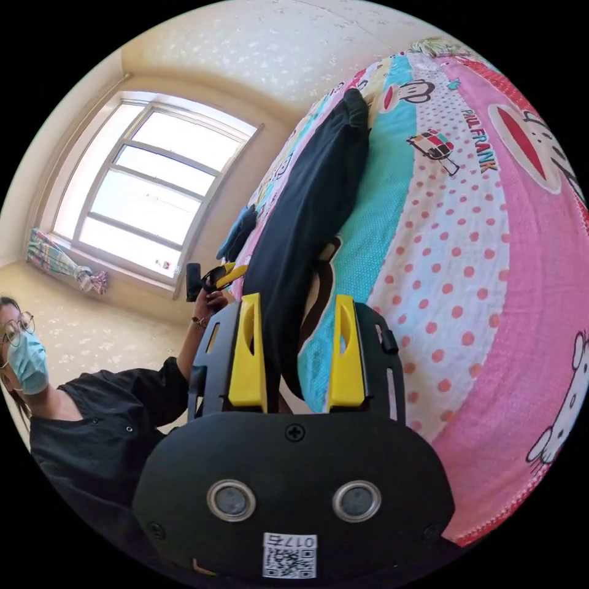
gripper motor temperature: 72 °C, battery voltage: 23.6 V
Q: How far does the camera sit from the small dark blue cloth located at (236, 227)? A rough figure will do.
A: 26 inches
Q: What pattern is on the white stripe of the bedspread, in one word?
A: Dots
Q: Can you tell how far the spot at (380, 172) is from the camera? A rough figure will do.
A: 7 inches
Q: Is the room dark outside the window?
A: No, it's bright.
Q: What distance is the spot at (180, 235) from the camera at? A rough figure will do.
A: 51 inches
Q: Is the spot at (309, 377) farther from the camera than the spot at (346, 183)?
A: No
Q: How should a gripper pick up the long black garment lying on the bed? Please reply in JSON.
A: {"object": "black garment", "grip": "pinch a fold of the fabric between the jaws", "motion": "lift slowly", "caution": "avoid catching the bedspread underneath"}
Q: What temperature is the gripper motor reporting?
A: 72 °C
